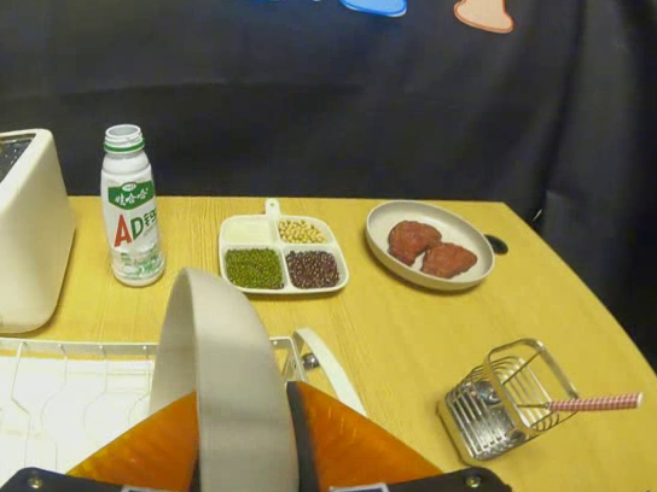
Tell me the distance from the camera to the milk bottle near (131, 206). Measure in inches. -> 13.1
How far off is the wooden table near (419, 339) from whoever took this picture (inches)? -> 16.8
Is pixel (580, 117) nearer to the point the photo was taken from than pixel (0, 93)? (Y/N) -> N.
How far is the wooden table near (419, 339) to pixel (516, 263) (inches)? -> 11.1
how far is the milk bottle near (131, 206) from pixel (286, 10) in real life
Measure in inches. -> 18.9
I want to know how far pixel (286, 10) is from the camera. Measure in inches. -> 21.5
